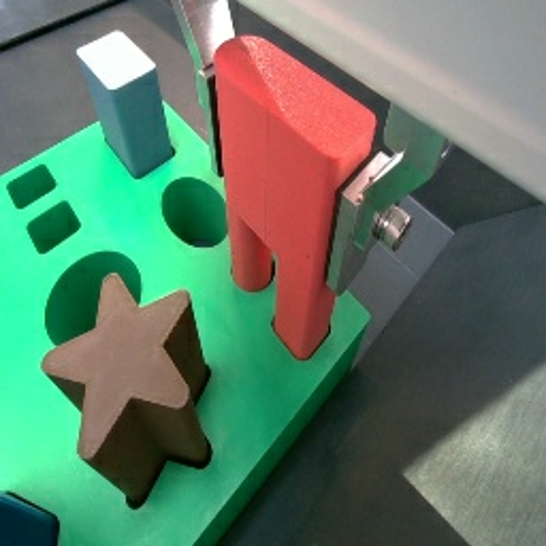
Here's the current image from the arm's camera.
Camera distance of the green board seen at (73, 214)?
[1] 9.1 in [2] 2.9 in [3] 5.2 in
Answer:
[1] 9.1 in
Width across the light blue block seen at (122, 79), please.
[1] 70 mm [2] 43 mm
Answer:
[2] 43 mm
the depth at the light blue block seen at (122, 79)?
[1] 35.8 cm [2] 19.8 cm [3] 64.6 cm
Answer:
[2] 19.8 cm
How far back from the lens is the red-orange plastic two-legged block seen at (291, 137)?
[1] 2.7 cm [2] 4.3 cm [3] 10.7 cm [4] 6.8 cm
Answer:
[3] 10.7 cm
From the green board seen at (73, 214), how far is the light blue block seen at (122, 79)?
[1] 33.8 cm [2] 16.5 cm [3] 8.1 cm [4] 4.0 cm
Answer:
[3] 8.1 cm
